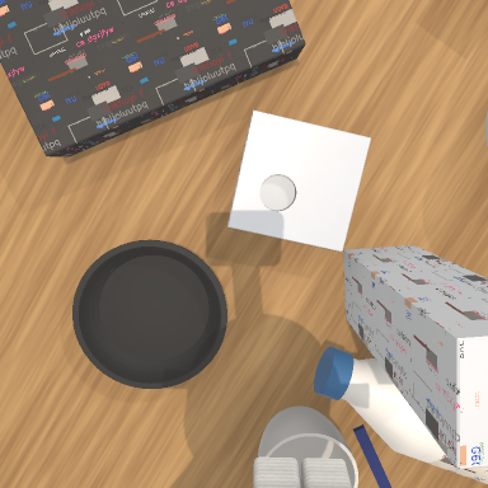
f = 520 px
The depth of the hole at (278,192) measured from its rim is 0.7 cm.
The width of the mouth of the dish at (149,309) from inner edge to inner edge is 8.9 cm.
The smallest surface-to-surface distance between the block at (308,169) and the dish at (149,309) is 2.7 cm.
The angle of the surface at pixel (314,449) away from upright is 90 deg.
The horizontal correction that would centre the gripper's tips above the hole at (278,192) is 5.3 cm.
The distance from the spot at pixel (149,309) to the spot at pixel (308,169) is 13.8 cm.
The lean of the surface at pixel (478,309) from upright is 0 deg.
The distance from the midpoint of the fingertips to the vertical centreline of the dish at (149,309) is 7.1 cm.
